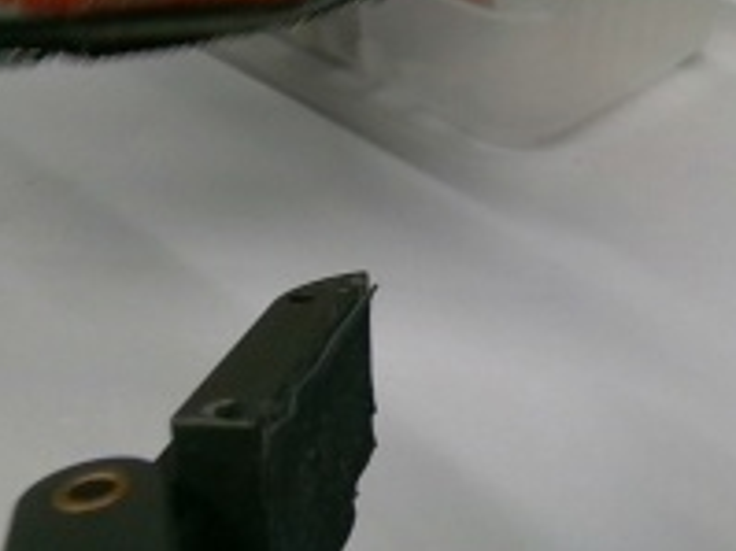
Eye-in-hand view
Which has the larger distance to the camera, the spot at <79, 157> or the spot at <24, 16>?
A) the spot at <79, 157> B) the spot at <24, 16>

A)

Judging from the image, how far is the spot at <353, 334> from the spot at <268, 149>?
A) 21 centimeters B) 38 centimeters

A)

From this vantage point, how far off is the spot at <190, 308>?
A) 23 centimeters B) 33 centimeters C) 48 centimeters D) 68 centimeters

A)

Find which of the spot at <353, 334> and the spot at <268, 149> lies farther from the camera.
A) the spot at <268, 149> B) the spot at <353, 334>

A)

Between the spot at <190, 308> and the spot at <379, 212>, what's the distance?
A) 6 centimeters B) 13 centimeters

A)

